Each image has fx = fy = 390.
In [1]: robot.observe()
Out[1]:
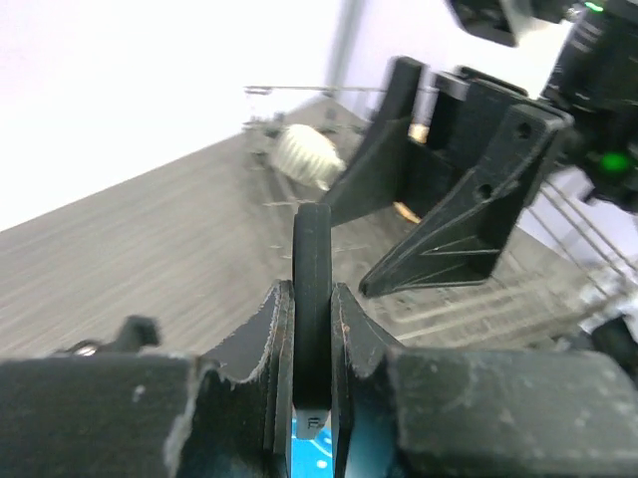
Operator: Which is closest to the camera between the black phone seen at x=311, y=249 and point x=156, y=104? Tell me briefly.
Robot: The closer one is the black phone seen at x=311, y=249.
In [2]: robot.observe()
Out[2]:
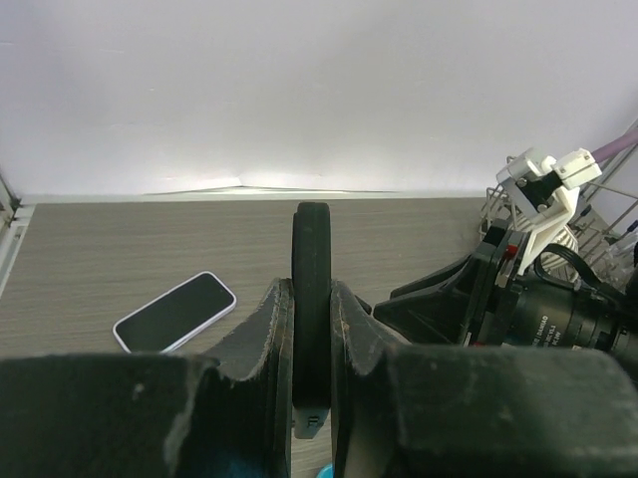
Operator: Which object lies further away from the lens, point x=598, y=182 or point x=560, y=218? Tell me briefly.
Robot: Point x=598, y=182 is more distant.
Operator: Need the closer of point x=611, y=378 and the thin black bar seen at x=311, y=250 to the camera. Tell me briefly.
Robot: Point x=611, y=378 is in front.
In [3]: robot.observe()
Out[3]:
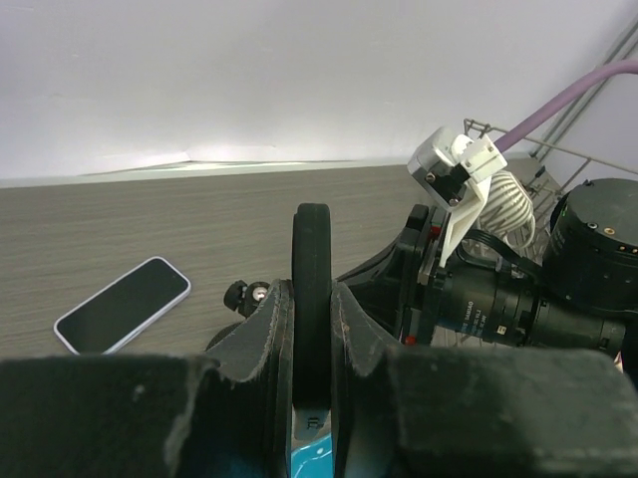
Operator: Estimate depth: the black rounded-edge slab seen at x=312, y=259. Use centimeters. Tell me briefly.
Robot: Somewhere near 13.2 centimeters.
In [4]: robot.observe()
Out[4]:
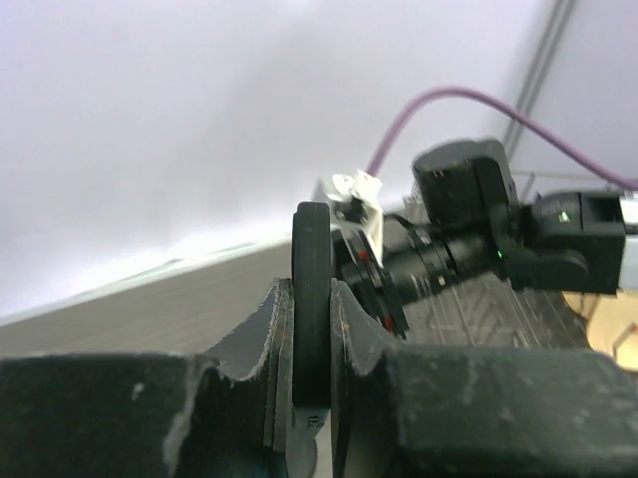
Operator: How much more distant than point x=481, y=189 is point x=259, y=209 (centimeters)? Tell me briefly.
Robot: That's about 45.8 centimeters.
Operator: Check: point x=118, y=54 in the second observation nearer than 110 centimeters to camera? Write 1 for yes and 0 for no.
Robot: 1
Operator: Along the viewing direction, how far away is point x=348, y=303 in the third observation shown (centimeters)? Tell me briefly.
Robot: It's about 11.4 centimeters away.
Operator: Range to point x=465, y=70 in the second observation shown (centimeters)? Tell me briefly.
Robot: Its depth is about 65.4 centimeters.
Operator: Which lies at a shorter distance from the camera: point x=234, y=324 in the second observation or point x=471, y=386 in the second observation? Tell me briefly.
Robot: The nearer one is point x=471, y=386 in the second observation.
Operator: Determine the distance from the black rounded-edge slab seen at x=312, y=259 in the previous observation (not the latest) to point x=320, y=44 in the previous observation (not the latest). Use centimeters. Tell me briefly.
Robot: It comes to 55.5 centimeters.
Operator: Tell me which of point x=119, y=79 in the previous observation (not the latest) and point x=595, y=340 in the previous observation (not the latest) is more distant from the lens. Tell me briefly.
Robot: Probably point x=119, y=79 in the previous observation (not the latest).
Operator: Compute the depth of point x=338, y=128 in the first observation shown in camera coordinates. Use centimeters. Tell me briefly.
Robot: 76.5 centimeters or so.
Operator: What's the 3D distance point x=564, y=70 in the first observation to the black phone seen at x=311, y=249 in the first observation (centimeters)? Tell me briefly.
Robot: 21.4 centimeters or so.
